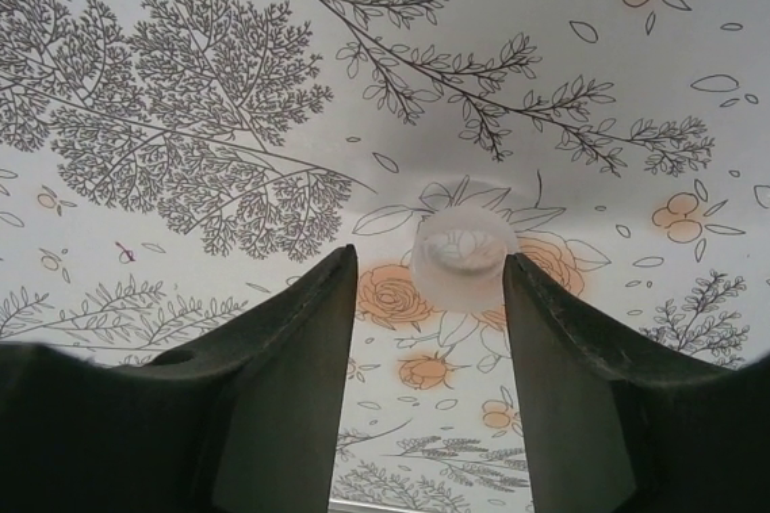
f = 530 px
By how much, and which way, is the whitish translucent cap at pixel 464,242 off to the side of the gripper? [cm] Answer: 1 centimeter right.
